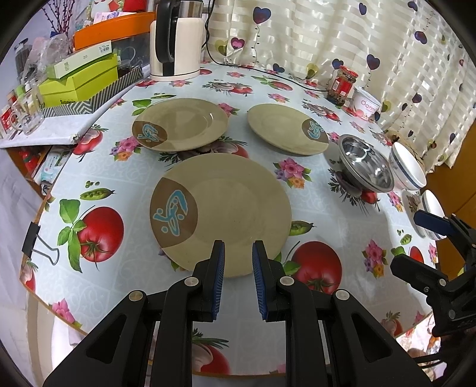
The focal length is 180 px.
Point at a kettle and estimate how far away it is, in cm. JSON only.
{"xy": [169, 57], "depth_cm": 29.3}
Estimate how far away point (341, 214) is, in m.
0.223
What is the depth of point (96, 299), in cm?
12.1
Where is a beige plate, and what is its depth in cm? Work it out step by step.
Position in the image: (212, 196)
Opposite edges: (150, 202), (290, 226)
Span in pixels = √((290 - 150)² + (226 - 202)²) = 142 px
Real span ≈ 14.8 cm
Depth = focal length · real span / span in pixels = 180 · 14.8 / 142 = 18.8 cm
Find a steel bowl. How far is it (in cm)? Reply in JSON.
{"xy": [366, 165], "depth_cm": 28.3}
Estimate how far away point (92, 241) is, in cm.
15.1
